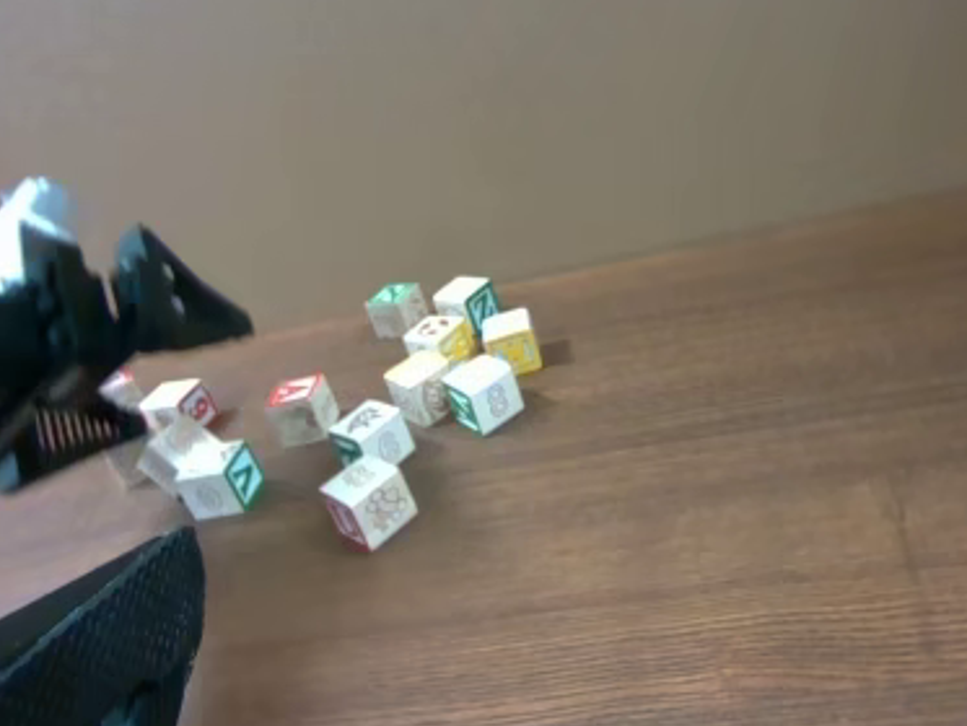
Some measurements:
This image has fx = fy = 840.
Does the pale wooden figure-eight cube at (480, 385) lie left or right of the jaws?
Left
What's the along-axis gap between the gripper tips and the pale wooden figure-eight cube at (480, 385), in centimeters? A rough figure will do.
About 32 cm
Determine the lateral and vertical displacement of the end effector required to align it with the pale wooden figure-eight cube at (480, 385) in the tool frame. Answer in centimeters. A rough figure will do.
Left: 7 cm, then down: 18 cm
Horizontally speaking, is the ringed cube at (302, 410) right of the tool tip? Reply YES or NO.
NO
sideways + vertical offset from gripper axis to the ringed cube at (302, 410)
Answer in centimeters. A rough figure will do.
Left: 18 cm, then down: 21 cm
